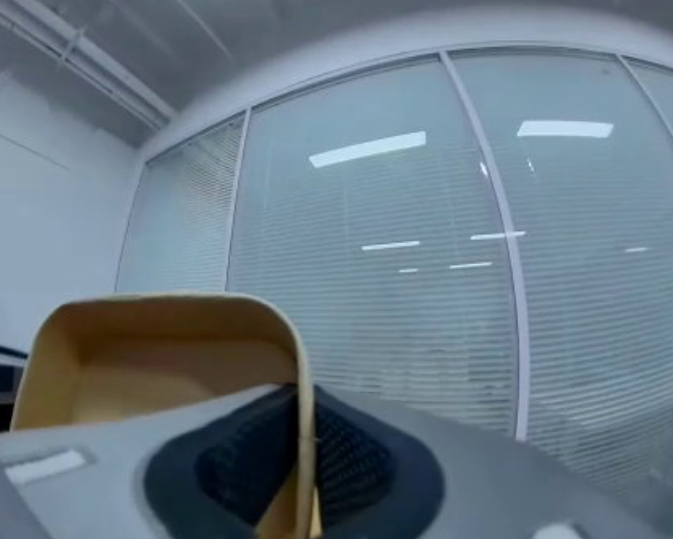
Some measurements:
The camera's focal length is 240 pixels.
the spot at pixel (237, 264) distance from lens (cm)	103
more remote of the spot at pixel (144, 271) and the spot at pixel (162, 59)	spot at pixel (162, 59)
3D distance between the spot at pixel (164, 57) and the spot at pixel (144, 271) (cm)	209
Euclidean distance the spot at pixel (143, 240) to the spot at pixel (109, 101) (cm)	152
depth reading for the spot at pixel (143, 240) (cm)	132
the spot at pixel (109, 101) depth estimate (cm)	135
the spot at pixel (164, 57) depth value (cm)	150
